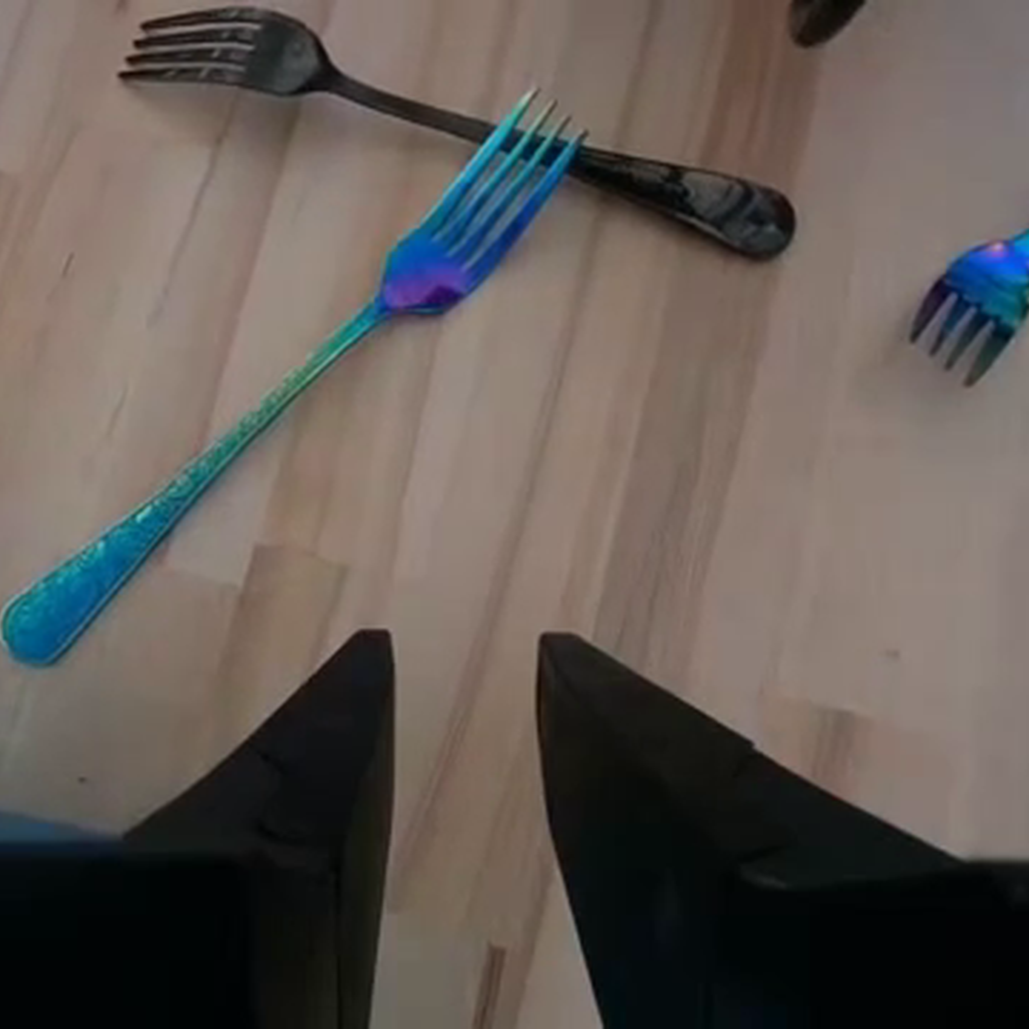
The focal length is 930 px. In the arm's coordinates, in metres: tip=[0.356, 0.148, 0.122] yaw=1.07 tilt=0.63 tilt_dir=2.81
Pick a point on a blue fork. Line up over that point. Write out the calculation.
Blue fork: at (298, 387)
Where the gripper would land: (506, 738)
Gap right in the image ≈ -0.054 m
Gap up in the image ≈ 0.095 m
Image right, in the arm's axes = (cos(yaw), sin(yaw)) = (cos(1.07), sin(1.07)) = (0.480, 0.877)
Image up, in the arm's axes = (-sin(yaw), cos(yaw)) = (-0.877, 0.480)
Move = gap right * image right + gap up * image up = -0.054 * (0.480, 0.877) + 0.095 * (-0.877, 0.480) = (-0.109, -0.002) m
New position = tip + move = (0.356, 0.148) + (-0.109, -0.002) = (0.247, 0.146) m
Length of the move = sqrt((-0.109)^2 + (-0.002)^2) = 0.109 m
Already lined up (within 0.02 m)? 0.109 >= 0.02, so no
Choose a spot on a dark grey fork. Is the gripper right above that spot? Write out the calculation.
Dark grey fork: at (455, 121)
Where the gripper would land: (506, 738)
Gap right in the image ≈ -0.010 m
Gap up in the image ≈ 0.172 m
Image right, in the arm's axes = (cos(yaw), sin(yaw)) = (cos(1.07), sin(1.07)) = (0.480, 0.877)
Image up, in the arm's axes = (-sin(yaw), cos(yaw)) = (-0.877, 0.480)
Move = gap right * image right + gap up * image up = -0.010 * (0.480, 0.877) + 0.172 * (-0.877, 0.480) = (-0.156, 0.074) m
New position = tip + move = (0.356, 0.148) + (-0.156, 0.074) = (0.200, 0.222) m
Length of the move = sqrt((-0.156)^2 + 0.074^2) = 0.173 m
Lined up (within 0.02 m)? 0.173 >= 0.02, so no
